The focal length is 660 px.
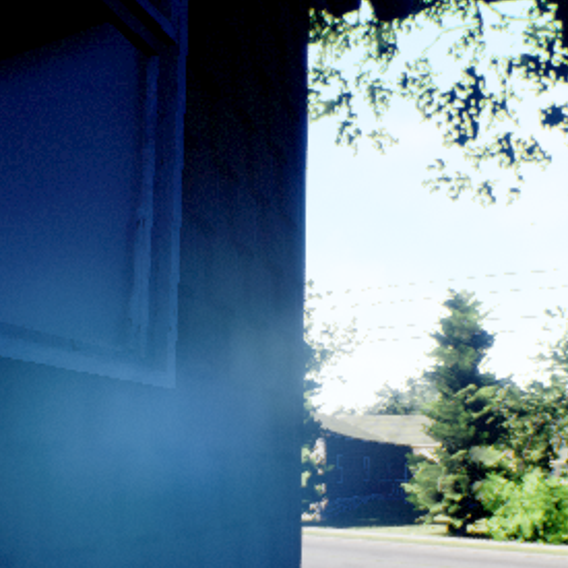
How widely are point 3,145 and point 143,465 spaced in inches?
124

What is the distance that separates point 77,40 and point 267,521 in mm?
3258

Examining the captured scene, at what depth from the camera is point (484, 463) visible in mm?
27259

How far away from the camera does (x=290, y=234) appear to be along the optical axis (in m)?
3.41

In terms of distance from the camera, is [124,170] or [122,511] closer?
[122,511]

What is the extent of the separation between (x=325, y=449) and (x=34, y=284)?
3258 cm

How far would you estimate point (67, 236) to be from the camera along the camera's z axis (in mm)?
4059

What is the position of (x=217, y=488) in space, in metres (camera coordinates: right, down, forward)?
(-0.27, 0.81, 2.50)

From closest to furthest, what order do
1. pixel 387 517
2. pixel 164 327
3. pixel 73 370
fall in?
pixel 73 370
pixel 164 327
pixel 387 517

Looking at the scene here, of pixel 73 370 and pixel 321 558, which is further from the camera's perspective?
pixel 321 558

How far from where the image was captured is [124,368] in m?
2.05

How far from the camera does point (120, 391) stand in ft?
6.68

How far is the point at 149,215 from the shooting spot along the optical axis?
7.84ft

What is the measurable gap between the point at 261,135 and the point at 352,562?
18870 mm

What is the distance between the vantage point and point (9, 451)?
1599mm

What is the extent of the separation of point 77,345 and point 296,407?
1.57 m

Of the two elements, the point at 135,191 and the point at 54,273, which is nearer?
the point at 135,191

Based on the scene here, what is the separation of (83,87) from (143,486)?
299cm

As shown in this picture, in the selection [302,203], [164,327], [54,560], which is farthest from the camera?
[302,203]

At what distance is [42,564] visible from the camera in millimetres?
1640

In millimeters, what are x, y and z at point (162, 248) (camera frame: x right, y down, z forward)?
(-443, -112, 2390)

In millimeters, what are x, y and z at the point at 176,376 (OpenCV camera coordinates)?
(-392, 342, 2333)

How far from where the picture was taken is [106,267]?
3.87 m
